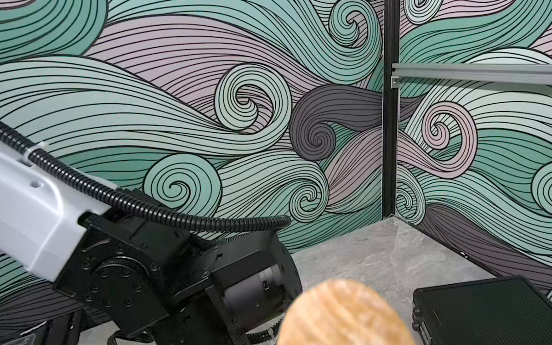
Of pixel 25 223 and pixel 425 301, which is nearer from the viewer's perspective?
pixel 25 223

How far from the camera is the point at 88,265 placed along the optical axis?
9.68 inches

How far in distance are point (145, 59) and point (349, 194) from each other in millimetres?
563

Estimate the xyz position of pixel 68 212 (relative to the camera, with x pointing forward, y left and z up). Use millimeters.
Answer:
(236, 129, -24)

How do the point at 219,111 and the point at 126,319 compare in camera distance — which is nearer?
the point at 126,319

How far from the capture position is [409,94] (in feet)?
2.549

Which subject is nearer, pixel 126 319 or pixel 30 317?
pixel 126 319

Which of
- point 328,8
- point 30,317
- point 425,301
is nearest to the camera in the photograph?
point 425,301

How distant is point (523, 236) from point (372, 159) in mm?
421

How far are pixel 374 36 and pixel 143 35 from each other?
20.50 inches

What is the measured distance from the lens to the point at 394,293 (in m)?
0.595

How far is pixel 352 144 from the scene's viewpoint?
2.717ft

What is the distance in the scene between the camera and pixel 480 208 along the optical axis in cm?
63.6

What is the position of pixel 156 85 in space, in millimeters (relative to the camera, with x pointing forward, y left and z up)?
(632, 209, 151)

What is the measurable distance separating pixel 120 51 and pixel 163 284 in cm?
47.4

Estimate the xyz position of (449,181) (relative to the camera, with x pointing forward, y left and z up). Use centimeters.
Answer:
(70.7, -43.9, -2.1)

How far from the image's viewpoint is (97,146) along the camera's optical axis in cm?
62.4

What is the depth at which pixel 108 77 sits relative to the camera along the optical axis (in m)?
0.605

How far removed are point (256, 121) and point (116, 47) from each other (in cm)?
27.1

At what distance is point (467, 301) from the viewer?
1.511ft

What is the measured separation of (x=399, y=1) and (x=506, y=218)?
563mm

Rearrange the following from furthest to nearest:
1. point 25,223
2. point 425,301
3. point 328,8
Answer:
point 328,8, point 425,301, point 25,223

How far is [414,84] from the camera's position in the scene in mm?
754
